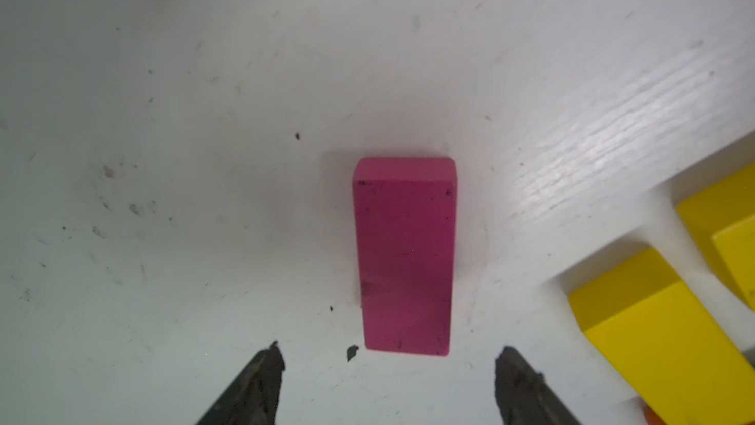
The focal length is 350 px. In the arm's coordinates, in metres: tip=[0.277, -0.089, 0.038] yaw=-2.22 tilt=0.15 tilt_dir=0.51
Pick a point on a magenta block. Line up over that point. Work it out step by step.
Magenta block: pixel (402, 257)
Where the gripper would land: (396, 317)
Gap right in the picture ≈ 0.002 m
Gap up in the picture ≈ 0.022 m
Picture right, in the arm's axes = (cos(yaw), sin(yaw)) = (cos(-2.22), sin(-2.22)) = (-0.605, -0.797)
Picture up, in the arm's axes = (-sin(yaw), cos(yaw)) = (0.797, -0.605)
Move = gap right × picture right + gap up × picture up = 0.002 × (-0.605, -0.797) + 0.022 × (0.797, -0.605) = (0.016, -0.015) m
Goal = tip + move = (0.277, -0.089) + (0.016, -0.015) = (0.293, -0.104) m
Distance to move = √(0.016² + (-0.015)²) = 0.022 m
Lined up to begin with (within 0.02 m)? 0.022 ≥ 0.02, so no
